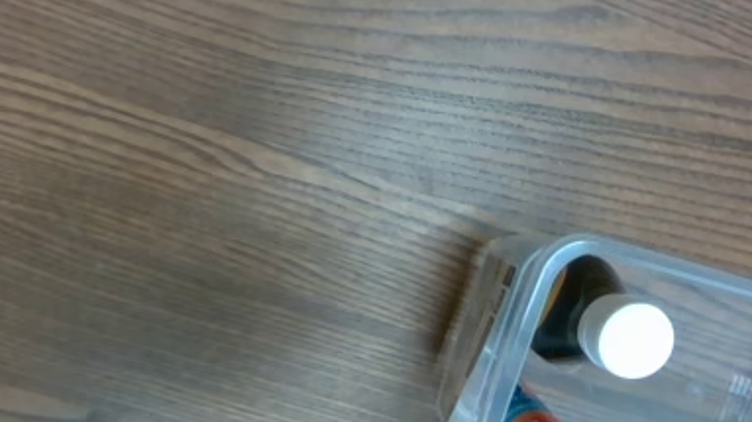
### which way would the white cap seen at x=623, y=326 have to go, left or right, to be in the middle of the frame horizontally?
left

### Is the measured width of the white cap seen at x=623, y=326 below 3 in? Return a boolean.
true

